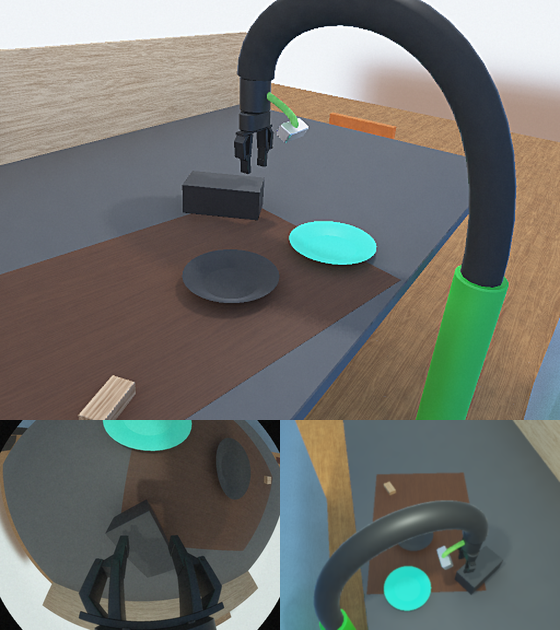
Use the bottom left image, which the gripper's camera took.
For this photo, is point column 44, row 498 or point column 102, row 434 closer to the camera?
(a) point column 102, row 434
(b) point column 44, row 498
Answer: a
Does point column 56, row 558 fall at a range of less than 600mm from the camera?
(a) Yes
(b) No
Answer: a
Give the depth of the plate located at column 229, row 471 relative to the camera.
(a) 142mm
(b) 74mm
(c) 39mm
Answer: a
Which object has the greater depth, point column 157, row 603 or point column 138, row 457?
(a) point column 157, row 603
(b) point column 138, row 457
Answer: a
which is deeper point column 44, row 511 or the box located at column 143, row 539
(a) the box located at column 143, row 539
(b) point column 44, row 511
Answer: b
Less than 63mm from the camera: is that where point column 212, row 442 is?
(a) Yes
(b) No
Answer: b
